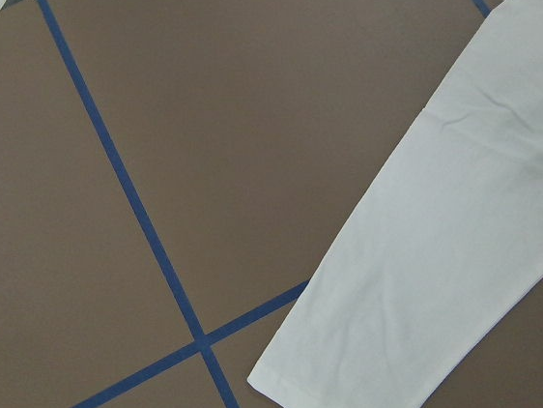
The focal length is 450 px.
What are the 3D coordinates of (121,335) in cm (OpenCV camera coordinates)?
(-13.1, 11.4, 38.9)

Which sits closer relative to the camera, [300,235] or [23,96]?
[300,235]

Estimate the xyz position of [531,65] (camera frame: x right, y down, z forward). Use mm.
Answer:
(259, -138, 449)

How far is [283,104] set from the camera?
0.439 metres

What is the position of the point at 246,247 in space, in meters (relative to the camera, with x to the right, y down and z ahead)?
(-0.022, 0.040, 0.407)

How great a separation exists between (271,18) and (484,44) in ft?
0.711

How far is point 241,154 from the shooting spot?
1.403 feet

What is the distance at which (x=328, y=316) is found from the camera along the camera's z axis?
0.392m

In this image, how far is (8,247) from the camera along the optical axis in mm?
407

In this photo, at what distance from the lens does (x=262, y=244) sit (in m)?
0.408

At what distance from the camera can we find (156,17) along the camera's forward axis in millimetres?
462

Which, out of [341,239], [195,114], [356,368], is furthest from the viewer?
[195,114]

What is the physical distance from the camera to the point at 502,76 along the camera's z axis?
0.446 m

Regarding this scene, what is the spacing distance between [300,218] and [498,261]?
18.1 cm

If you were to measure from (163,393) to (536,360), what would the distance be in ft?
1.045

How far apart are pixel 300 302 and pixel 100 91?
282mm

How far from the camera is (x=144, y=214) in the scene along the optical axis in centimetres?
41.4

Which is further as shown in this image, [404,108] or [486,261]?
[404,108]

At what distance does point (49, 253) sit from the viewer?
0.405 meters

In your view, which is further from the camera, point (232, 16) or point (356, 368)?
point (232, 16)

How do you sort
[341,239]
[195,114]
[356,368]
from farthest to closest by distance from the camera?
[195,114], [341,239], [356,368]

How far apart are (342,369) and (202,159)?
0.745 feet

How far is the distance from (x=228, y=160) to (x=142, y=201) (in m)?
0.089
